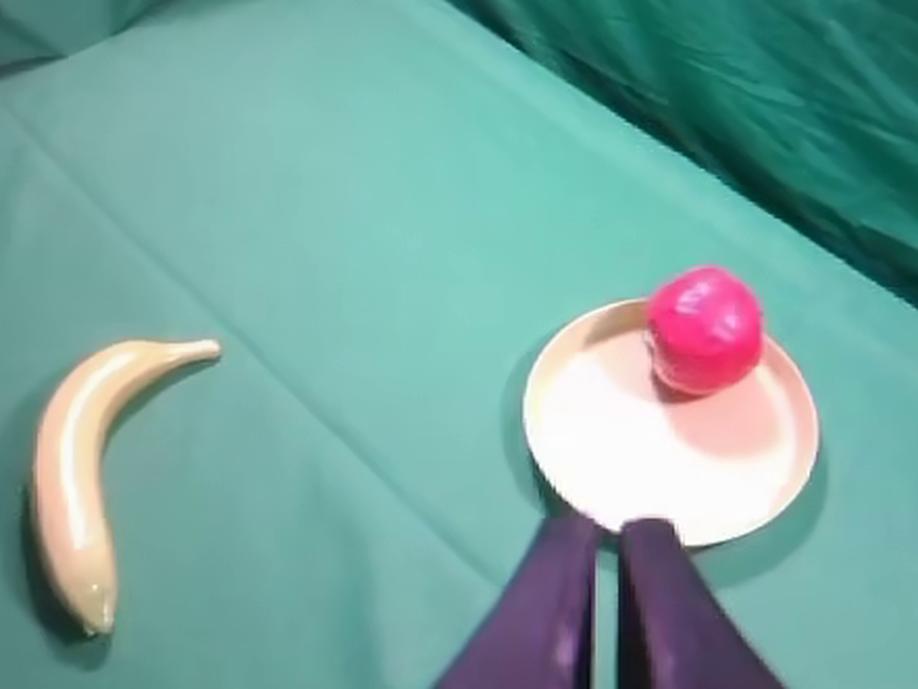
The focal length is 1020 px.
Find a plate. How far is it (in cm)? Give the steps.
Pixel: (627, 448)
Endpoints: (528, 386), (811, 470)
Size in pixels = √((811 − 528)² + (470 − 386)²) = 295 px
Physical size ≈ 18.3 cm
Depth = focal length × physical size ÷ size in pixels = 1020 × 18.3 ÷ 295 = 63.3 cm
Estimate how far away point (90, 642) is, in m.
0.554
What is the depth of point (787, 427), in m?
0.659
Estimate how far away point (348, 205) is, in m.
0.774
